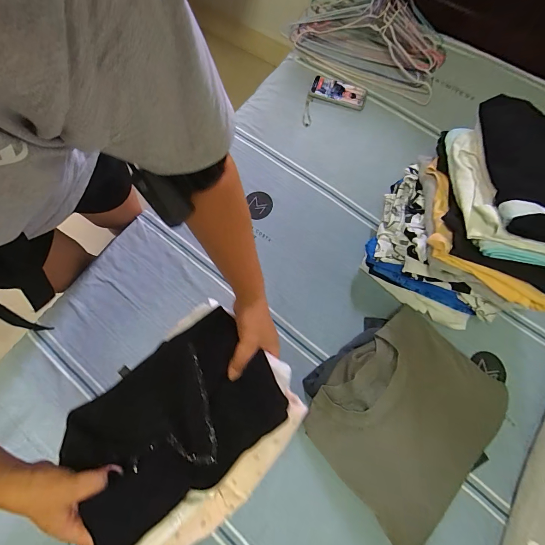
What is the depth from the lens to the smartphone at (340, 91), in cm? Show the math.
Edges: (311, 86), (365, 100)
Actual size across the view: about 15.8 cm
Apparent size = sqrt((365 - 311)^2 + (100 - 86)^2) = 56 px
Focal length: about 310 px
Distance from the camera = focal length * actual size / apparent size = 310 * 15.8 / 56 = 87.5 cm
